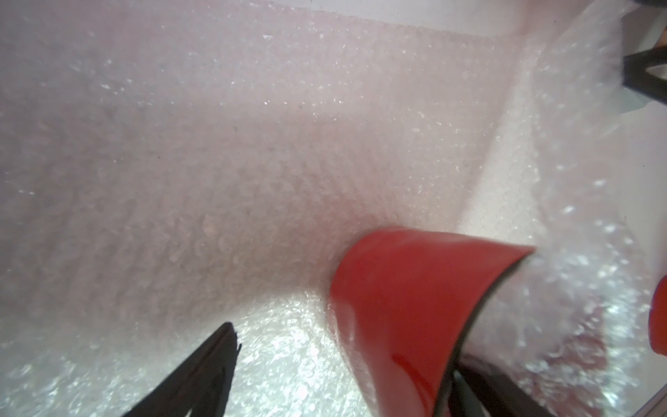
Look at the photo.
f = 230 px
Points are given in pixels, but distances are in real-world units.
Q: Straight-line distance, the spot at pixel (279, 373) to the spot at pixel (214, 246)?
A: Approx. 3 in.
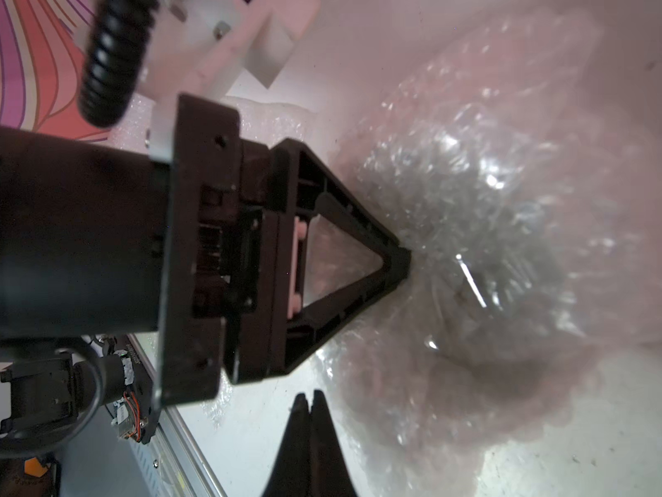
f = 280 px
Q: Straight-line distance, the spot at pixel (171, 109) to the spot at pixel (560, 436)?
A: Approx. 8 in.
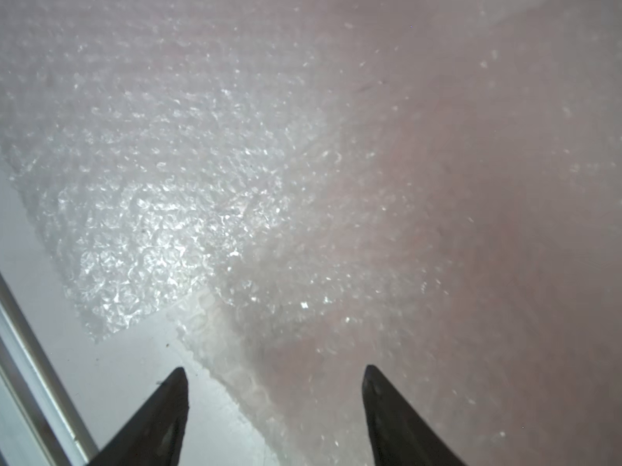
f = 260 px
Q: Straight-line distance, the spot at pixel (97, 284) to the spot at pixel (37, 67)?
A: Approx. 4 in.
